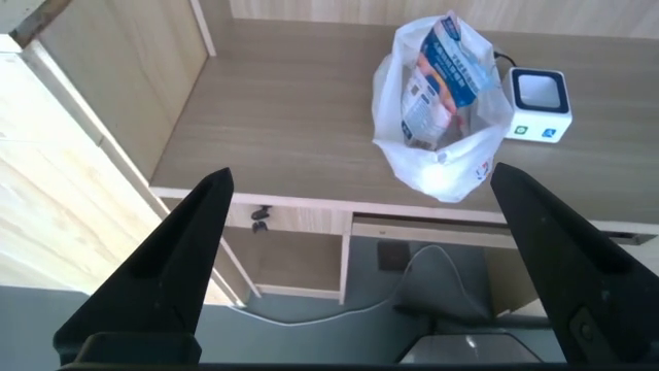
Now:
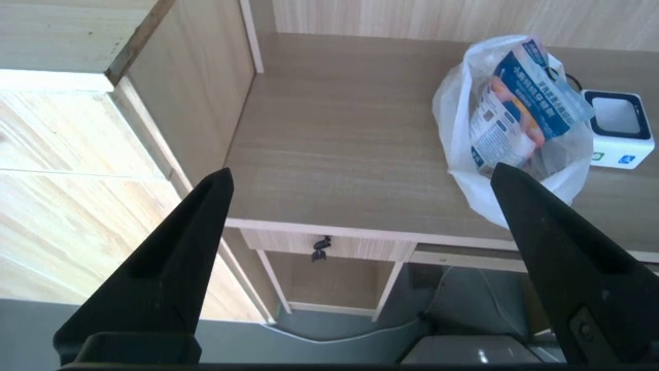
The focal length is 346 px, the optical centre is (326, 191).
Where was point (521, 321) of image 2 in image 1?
[485, 302]
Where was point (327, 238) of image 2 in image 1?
[265, 208]
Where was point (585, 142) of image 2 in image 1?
[503, 115]
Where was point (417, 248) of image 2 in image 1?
[355, 219]
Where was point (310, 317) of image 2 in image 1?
[279, 301]
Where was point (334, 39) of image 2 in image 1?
[287, 25]
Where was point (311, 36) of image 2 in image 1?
[266, 22]
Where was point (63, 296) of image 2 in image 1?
[34, 279]
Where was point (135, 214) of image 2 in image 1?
[77, 184]
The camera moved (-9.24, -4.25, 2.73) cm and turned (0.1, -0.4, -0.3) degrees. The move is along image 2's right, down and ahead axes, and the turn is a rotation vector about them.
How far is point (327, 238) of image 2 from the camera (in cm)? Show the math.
In image 1: (265, 208)
Lens distortion: small
With the camera's turn undone = (265, 208) rotated by (-0.1, 0.4, 0.3) degrees = (267, 208)
Disparity in x = 267 - 327 = -60 px
Pixels from centre = 267 - 326 = -59 px
Depth = (focal length * move right - pixels from centre * move ahead) / disparity = (346 * (-9.24) - (-59) * 2.73) / (-60) = (-3197.04 - (-161.07)) / (-60) = -3035.97 / (-60) = 50.6 cm
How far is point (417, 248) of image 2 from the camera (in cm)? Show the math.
In image 1: (355, 219)
Lens distortion: small
With the camera's turn undone = (355, 219) rotated by (-0.1, 0.4, 0.3) degrees = (357, 220)
Disparity in x = 357 - 417 = -60 px
Pixels from centre = 357 - 326 = 31 px
Depth = (focal length * move right - pixels from centre * move ahead) / disparity = (346 * (-9.24) - 31 * 2.73) / (-60) = (-3197.04 - 84.63) / (-60) = -3281.67 / (-60) = 54.7 cm
